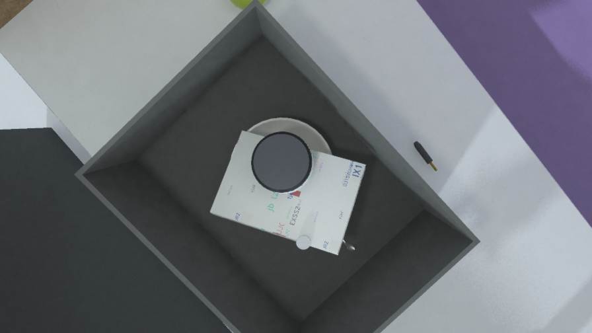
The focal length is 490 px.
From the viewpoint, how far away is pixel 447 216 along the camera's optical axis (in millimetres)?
628

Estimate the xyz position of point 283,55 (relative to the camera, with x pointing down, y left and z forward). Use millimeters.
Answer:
(-171, 19, 763)

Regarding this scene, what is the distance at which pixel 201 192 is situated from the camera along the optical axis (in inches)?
32.05

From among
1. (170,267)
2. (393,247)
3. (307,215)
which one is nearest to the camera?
(170,267)

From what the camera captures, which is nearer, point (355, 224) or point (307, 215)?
point (307, 215)

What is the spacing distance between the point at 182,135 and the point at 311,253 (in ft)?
0.948

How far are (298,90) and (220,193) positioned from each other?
8.43 inches

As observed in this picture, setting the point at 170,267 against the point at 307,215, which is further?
the point at 307,215

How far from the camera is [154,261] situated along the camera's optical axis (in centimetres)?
140.6

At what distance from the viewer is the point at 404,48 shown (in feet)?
2.629

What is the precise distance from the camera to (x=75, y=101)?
79.8 cm

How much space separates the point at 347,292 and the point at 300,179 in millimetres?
229

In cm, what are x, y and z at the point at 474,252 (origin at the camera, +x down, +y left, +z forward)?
(14.6, -30.3, 83.7)

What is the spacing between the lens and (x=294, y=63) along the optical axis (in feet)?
2.376

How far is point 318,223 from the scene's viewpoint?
68.6 centimetres

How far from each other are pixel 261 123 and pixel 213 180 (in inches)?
5.19

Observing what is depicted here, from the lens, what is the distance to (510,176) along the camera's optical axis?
2.709ft

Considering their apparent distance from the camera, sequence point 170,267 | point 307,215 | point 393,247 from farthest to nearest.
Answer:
point 393,247
point 307,215
point 170,267

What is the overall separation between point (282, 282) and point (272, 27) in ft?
1.416

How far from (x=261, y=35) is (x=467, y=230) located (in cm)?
42.1

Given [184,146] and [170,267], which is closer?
[170,267]

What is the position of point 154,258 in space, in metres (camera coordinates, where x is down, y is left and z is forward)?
(0.264, 0.408, 1.428)

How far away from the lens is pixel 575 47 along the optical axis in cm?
86.9
